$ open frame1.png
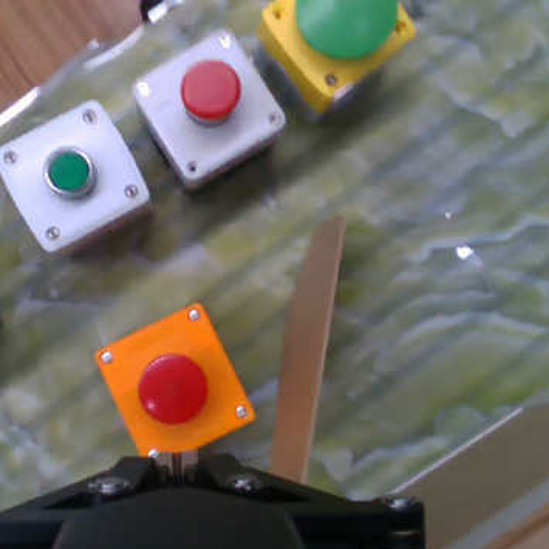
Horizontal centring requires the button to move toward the right.
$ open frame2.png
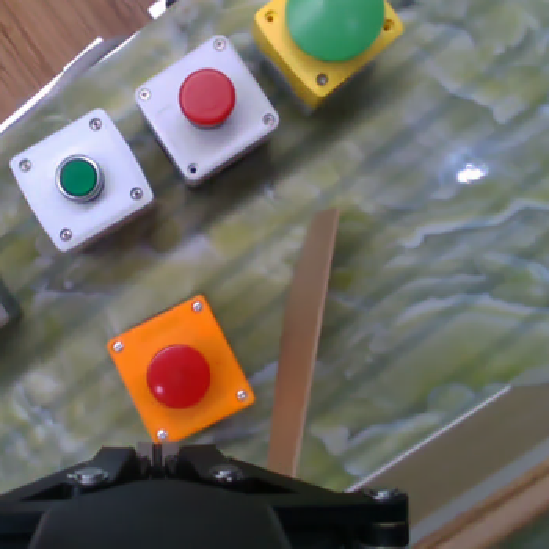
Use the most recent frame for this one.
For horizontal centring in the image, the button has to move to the right.
